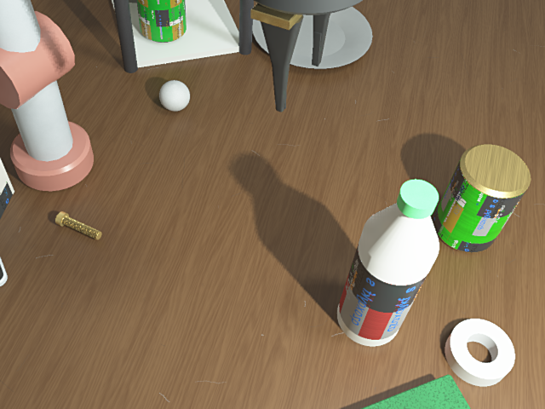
- I'd like the distance from the camera to point x=425, y=314.
- 64.7 cm.
- quick check: the bottle at x=389, y=266 or the can at x=480, y=197 closer to cam?
- The bottle.
- distance the bolt at x=77, y=225 and the bottle at x=389, y=266
- 35.6 cm.
- In the actual world, point x=344, y=273 is how far from the can at x=480, y=197?
- 16.5 cm.
- depth from camera for the bolt at x=77, y=225
- 67.2 cm.
- Where along the depth axis is point x=344, y=273, counting from the camera?
- 67.2 cm.
- In this photo, does point x=148, y=208 lie less than 49 cm from the point the shot was taken from? (Y/N)
- N.
- Tell me which of point x=475, y=218 and point x=246, y=26 sits nearer to the lens.
- Point x=475, y=218.
